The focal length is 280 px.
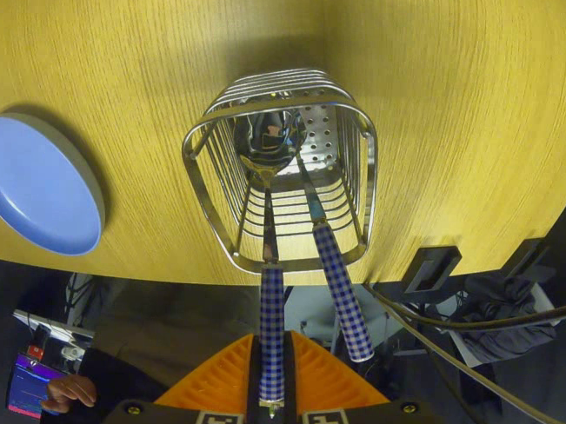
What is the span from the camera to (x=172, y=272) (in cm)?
36.4

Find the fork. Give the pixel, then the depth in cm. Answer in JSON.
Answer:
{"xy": [338, 293], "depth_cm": 12.4}

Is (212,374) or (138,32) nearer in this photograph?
(212,374)

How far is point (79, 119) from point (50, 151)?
0.197 feet

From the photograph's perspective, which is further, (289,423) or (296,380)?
(296,380)

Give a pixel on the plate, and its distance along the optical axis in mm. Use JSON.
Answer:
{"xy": [35, 184], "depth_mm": 246}

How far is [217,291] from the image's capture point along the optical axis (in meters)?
0.522

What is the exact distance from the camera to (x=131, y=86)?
184 millimetres

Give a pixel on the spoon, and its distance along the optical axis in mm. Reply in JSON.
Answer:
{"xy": [270, 248], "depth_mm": 151}

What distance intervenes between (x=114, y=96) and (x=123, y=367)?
464 mm

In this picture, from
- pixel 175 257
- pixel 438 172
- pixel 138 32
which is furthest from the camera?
pixel 175 257

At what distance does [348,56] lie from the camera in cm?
16.4

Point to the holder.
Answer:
[281,162]

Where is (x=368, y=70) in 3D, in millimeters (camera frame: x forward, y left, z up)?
(171, -60, 114)

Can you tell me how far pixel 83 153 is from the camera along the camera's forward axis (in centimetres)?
22.9

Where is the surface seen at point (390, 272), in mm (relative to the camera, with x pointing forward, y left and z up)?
(346, -142, -89)

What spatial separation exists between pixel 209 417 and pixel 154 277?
0.364 metres

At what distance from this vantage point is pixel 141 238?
31.6 centimetres

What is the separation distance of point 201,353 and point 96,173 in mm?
350

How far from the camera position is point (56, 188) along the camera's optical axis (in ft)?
0.829

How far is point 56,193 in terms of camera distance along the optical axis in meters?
0.258
